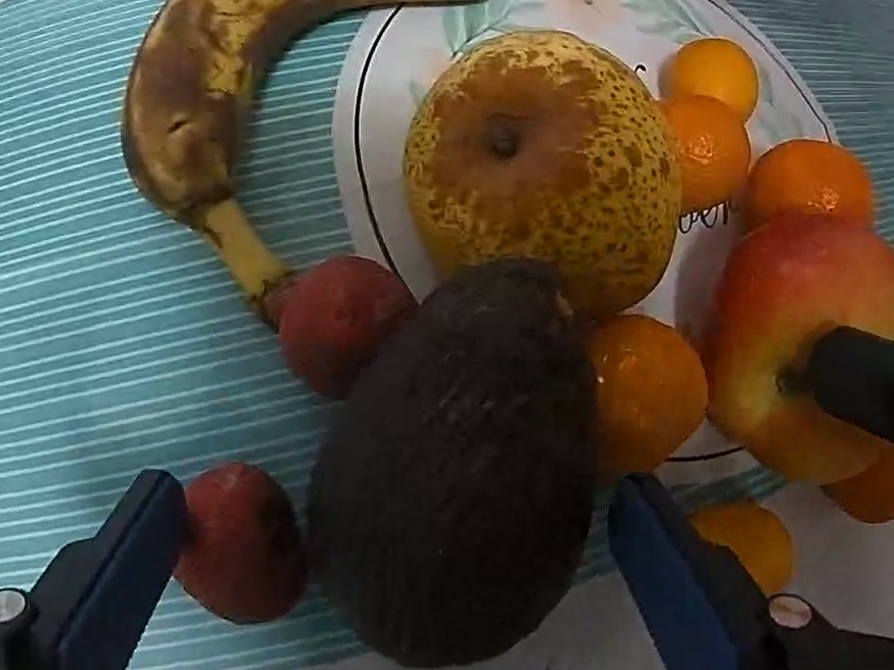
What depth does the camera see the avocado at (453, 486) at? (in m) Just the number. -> 0.097
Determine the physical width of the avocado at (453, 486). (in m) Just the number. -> 0.050
